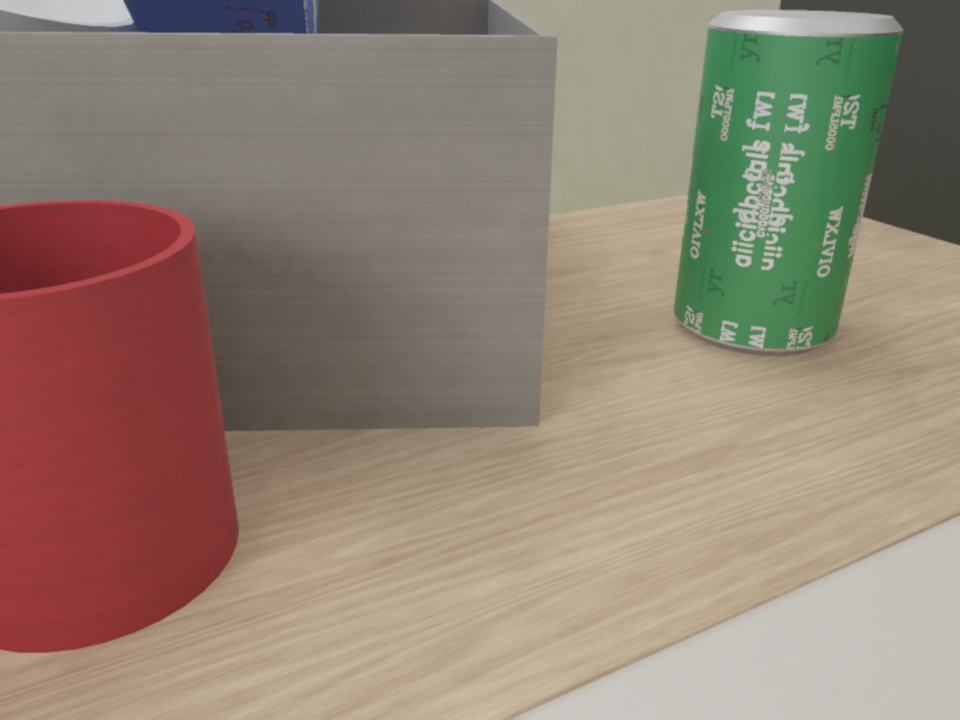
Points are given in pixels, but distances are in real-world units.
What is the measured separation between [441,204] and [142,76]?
0.086m

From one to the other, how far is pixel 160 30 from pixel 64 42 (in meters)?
0.125

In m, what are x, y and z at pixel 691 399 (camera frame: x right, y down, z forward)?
(0.074, 0.014, 0.287)

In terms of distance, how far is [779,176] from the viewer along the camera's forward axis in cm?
28.7

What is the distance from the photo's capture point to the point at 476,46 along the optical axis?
217mm

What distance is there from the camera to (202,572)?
0.642 feet

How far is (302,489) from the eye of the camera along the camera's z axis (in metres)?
0.236

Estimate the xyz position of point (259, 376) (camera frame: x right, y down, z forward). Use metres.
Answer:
(-0.069, 0.005, 0.257)

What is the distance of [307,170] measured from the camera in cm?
22.9

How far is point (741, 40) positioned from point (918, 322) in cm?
15.5

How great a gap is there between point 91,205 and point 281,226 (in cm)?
5.1

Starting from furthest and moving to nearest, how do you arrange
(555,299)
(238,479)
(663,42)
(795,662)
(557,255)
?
(663,42), (557,255), (555,299), (238,479), (795,662)

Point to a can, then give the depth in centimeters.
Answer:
(781, 174), 28.6 centimeters

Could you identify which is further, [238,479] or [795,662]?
[238,479]

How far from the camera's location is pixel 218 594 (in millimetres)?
197

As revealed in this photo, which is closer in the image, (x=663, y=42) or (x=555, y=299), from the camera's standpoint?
(x=555, y=299)

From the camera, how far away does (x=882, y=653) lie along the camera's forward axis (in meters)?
0.184

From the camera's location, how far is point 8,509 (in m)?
0.163
